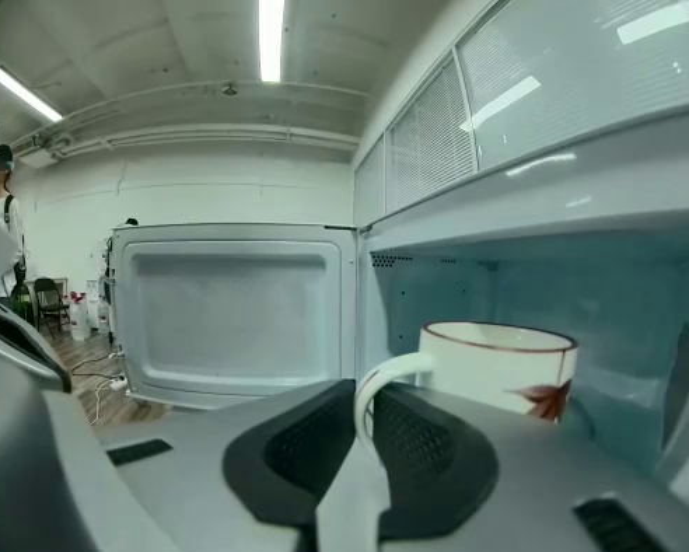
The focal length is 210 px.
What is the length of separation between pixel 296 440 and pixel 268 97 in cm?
344.8

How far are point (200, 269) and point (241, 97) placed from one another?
335.0cm

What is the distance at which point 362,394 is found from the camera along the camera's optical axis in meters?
0.096

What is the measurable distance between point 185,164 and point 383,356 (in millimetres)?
3786

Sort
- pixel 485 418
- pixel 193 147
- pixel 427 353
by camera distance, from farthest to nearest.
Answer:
pixel 193 147, pixel 427 353, pixel 485 418

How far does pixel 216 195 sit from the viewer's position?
2.695m

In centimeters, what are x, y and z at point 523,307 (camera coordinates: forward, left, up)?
(28.1, -29.8, -5.3)

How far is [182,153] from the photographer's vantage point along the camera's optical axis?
254.6cm

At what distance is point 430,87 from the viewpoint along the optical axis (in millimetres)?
1123

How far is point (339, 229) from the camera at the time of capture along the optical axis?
0.830 ft

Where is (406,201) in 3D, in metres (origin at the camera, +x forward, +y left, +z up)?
(1.503, -0.466, 0.571)

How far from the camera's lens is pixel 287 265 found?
25.3 centimetres

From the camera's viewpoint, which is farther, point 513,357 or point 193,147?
point 193,147

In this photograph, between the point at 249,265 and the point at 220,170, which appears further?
the point at 220,170

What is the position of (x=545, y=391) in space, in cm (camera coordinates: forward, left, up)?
(5.8, -8.2, -4.8)

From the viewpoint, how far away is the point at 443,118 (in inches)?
41.14

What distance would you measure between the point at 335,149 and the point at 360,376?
3393 millimetres

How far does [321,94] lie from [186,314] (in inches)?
122.58

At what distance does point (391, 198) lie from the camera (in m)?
1.772

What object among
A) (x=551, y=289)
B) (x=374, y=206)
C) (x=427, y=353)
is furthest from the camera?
(x=374, y=206)

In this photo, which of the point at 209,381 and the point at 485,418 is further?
the point at 209,381

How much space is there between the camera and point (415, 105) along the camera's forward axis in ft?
4.364

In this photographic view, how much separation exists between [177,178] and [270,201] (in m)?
1.528
